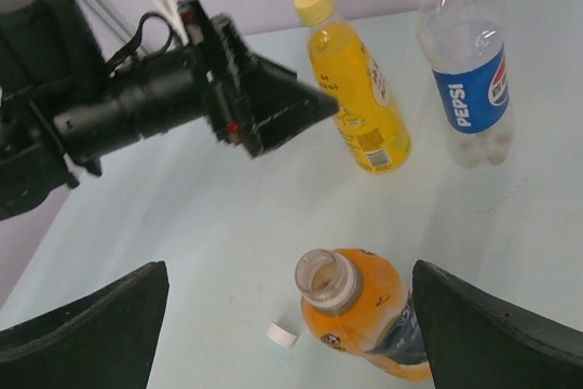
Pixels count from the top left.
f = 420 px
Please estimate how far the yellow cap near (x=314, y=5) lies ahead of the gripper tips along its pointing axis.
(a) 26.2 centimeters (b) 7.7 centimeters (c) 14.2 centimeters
(a) 26.2 centimeters
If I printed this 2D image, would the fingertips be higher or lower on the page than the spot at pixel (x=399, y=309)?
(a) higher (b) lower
(a) higher
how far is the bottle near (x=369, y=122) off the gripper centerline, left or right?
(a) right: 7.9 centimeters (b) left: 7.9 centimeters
(a) right: 7.9 centimeters
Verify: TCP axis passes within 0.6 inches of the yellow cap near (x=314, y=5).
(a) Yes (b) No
(b) No
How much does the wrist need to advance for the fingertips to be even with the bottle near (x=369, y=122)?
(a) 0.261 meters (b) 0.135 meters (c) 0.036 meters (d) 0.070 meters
(a) 0.261 meters
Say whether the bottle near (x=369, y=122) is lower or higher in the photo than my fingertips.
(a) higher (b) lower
(a) higher
